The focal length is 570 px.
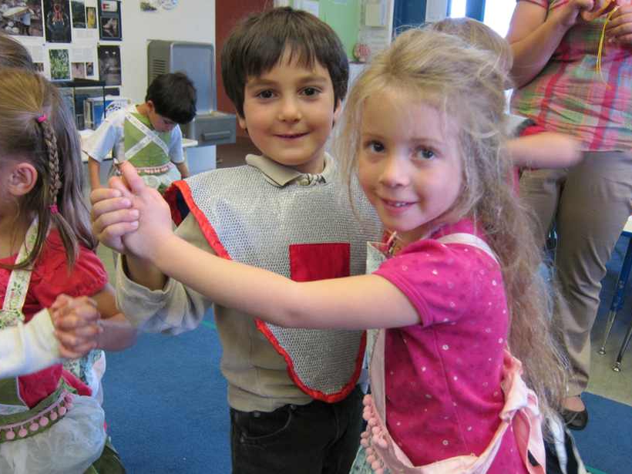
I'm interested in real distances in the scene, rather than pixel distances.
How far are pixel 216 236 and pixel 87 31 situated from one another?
10.3 ft

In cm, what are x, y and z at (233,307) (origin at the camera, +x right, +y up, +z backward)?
(-10, -9, -73)

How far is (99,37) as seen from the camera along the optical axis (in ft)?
11.8

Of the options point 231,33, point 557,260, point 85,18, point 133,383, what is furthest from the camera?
point 85,18

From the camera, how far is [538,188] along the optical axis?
1.76 metres

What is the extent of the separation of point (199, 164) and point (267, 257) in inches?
134

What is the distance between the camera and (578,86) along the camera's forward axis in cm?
162

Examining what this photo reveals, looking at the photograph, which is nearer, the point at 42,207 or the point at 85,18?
the point at 42,207

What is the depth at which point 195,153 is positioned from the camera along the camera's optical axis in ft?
13.6

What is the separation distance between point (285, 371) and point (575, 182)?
1180 mm

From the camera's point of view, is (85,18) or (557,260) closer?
(557,260)

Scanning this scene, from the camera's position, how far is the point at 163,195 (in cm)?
96

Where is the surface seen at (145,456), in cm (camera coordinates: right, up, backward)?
(-57, -74, -193)

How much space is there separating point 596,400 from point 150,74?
3.23 metres

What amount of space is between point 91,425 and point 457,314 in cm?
76

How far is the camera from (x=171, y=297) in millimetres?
847

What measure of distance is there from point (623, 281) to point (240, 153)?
15.8 feet

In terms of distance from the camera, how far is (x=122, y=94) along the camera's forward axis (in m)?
3.80

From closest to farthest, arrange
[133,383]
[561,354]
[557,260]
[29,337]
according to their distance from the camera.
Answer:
1. [29,337]
2. [561,354]
3. [557,260]
4. [133,383]

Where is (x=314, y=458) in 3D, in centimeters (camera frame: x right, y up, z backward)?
(0, -40, -104)

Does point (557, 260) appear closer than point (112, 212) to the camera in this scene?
No

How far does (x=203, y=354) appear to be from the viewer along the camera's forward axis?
8.34 feet

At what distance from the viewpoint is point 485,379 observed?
82 centimetres
